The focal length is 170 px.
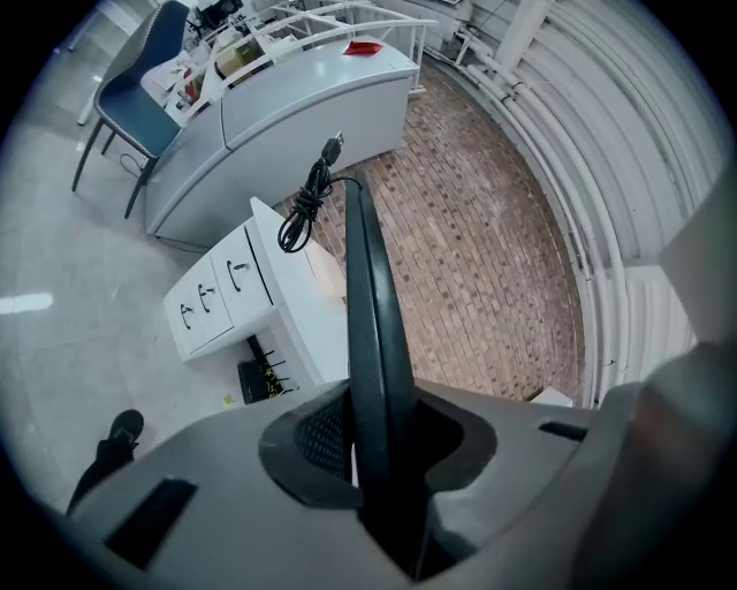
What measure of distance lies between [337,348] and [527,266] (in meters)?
1.39

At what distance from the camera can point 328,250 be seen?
105.9 centimetres

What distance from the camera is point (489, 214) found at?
100.0 centimetres

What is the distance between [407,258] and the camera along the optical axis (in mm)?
1044

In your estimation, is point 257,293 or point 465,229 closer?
point 257,293

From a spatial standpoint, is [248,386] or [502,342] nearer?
[248,386]

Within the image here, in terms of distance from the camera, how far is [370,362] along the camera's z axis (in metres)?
0.09

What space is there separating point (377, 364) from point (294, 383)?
3.871ft

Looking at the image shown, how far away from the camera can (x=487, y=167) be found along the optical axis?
97.3 centimetres

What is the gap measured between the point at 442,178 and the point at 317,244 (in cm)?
95.1

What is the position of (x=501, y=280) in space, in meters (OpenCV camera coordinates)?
(0.901, -0.090, 1.029)

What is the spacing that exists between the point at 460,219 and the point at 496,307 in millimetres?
645

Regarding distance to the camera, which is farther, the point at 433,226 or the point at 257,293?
the point at 433,226

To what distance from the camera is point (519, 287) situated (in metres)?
1.03

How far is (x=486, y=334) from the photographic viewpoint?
3.477ft

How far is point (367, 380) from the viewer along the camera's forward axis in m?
0.09

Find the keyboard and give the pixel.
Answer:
[375,335]

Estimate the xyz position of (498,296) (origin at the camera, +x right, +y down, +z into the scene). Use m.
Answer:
(0.876, 0.021, 1.038)
